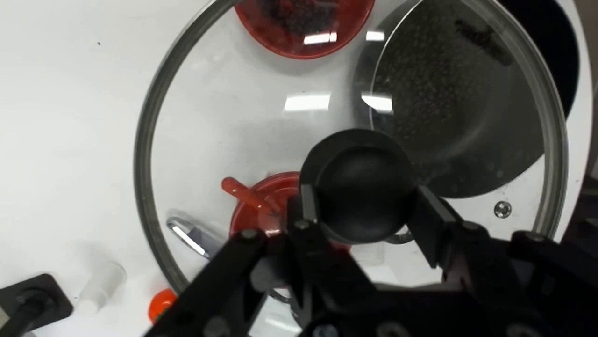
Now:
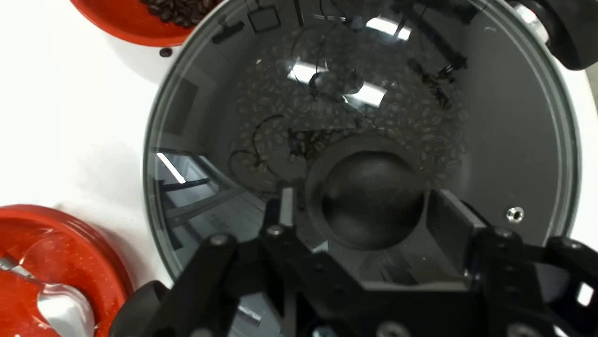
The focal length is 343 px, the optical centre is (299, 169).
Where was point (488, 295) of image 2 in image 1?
on the gripper
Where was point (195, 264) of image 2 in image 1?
on the gripper
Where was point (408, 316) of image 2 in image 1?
on the gripper
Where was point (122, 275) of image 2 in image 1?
hidden
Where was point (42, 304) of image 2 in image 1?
hidden
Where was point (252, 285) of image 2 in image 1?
on the gripper
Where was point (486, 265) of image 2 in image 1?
on the gripper
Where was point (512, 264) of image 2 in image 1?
on the gripper
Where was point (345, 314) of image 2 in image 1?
on the gripper
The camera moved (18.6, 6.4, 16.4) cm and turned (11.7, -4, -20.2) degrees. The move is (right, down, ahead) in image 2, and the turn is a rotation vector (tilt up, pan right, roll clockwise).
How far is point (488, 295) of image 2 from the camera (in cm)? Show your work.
In image 1: it moves with the camera, so can't triangulate
Estimated depth ≈ 8.7 cm
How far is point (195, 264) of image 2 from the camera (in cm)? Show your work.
In image 1: it moves with the camera, so can't triangulate
Estimated depth ≈ 10.3 cm
